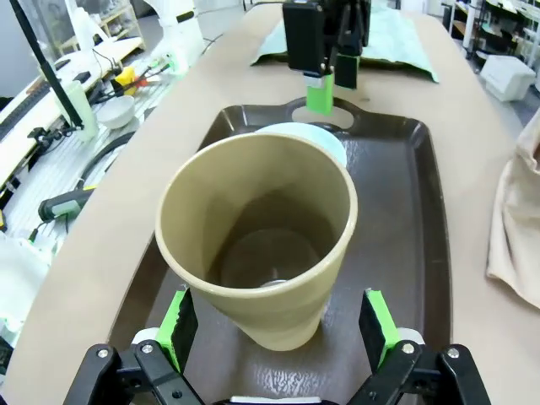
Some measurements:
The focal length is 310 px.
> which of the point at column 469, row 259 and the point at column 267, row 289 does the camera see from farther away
point at column 469, row 259
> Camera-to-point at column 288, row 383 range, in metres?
0.22
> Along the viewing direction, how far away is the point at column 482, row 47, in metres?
2.13
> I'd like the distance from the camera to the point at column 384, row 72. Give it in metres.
0.50
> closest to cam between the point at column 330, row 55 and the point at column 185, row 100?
point at column 330, row 55
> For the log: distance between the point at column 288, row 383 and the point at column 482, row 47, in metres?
3.26
